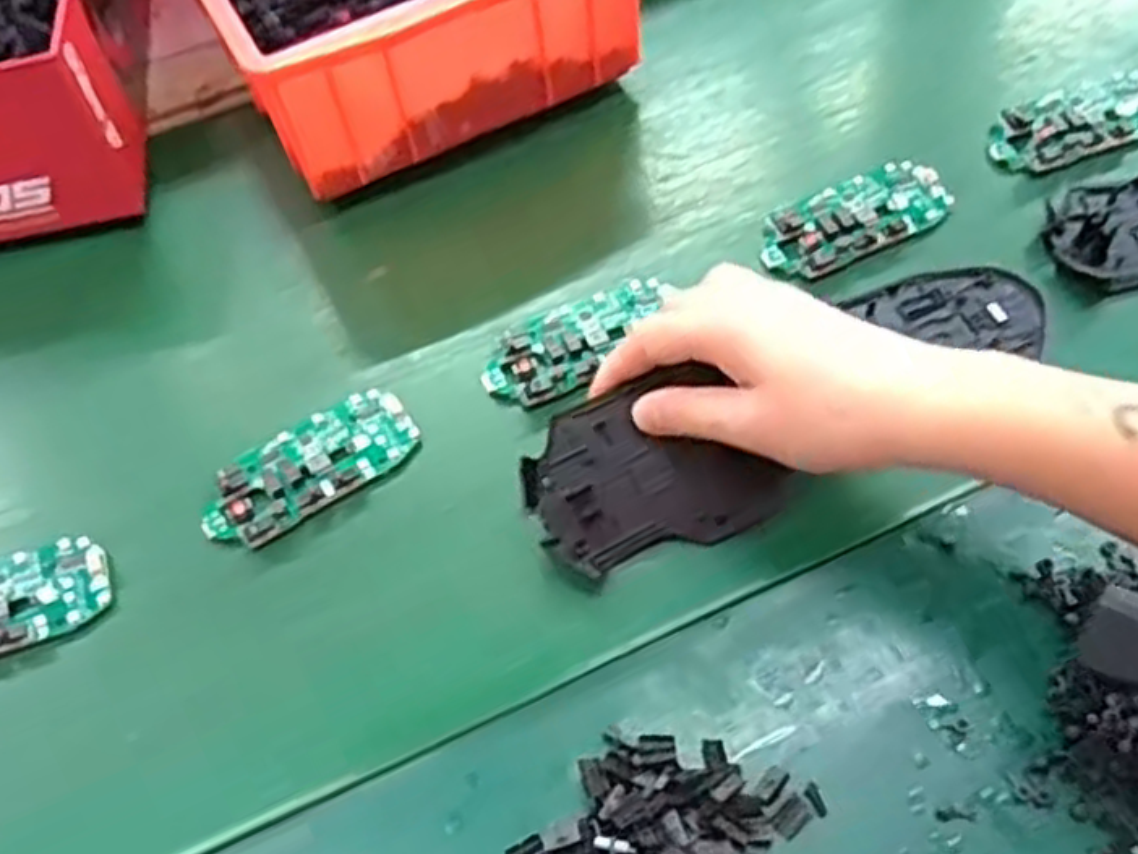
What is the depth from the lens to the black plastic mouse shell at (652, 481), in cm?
44.7
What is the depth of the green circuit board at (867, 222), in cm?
52.2
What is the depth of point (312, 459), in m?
0.461
